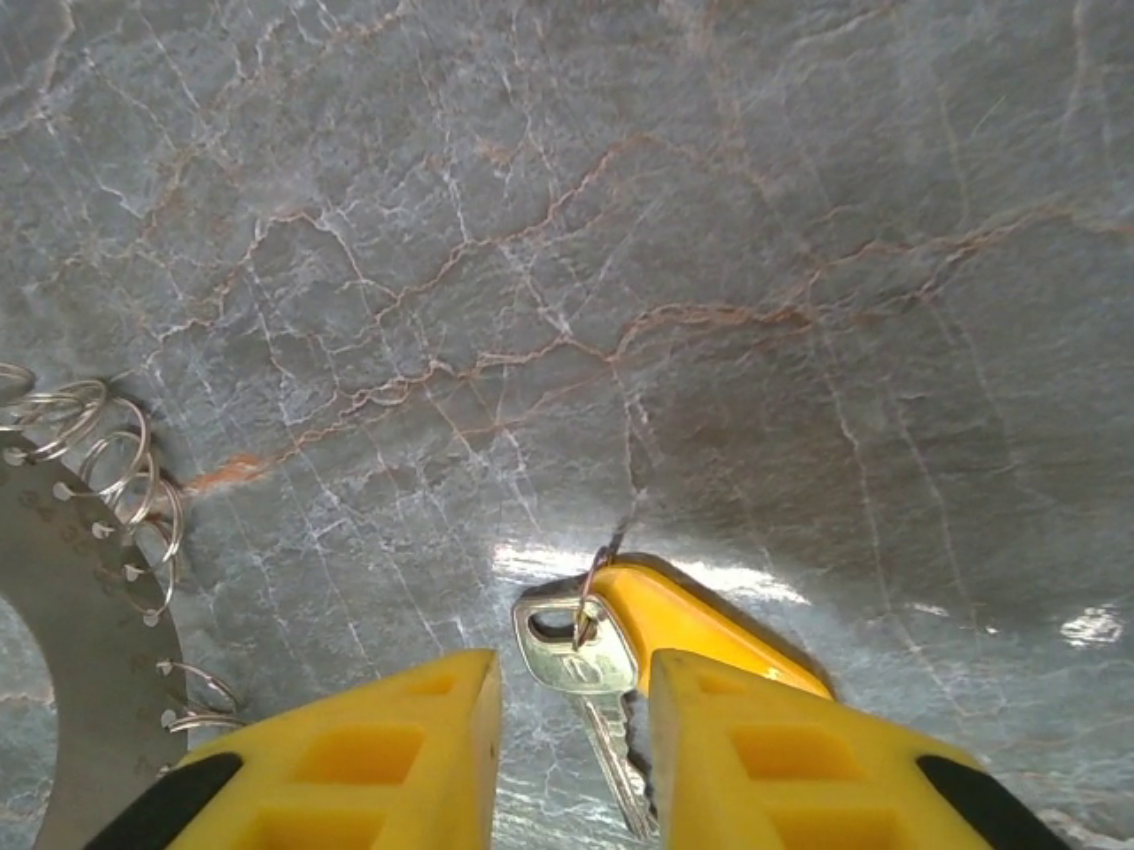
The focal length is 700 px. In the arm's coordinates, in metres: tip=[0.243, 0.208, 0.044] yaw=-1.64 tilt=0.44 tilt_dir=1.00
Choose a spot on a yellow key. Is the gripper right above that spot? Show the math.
Yellow key: at (576, 647)
Spot straight below the gripper: (638, 588)
Error right in the picture ~ -0.011 m
Error up in the picture ~ -0.013 m
Picture right, in the arm's axes = (cos(yaw), sin(yaw)) = (cos(-1.64), sin(-1.64)) = (-0.069, -0.998)
Picture up, in the arm's axes = (-sin(yaw), cos(yaw)) = (0.998, -0.069)
Move = error right * picture right + error up * picture up = -0.011 * (-0.069, -0.998) + (-0.013) * (0.998, -0.069) = (-0.012, 0.012) m
Target = tip + move = (0.243, 0.208) + (-0.012, 0.012) = (0.231, 0.220) m
Distance to move = sqrt((-0.012)**2 + 0.012**2) = 0.017 m
Lined up (within 0.02 m)? 0.017 < 0.02, so yes
